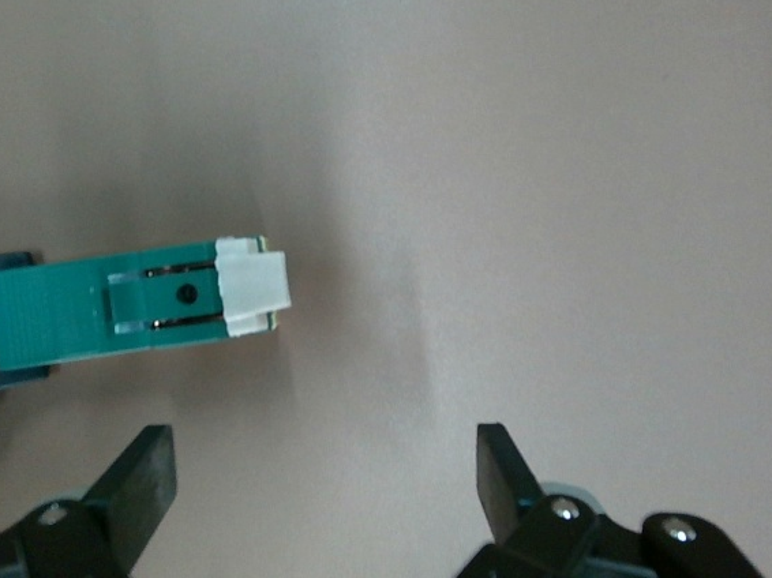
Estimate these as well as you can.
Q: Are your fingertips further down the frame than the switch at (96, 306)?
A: yes
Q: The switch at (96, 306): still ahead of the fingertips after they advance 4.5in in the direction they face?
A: no
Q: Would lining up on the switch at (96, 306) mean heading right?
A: no
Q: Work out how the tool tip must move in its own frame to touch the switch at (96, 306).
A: 4.0in left, 1.2in up, 2.6in forward
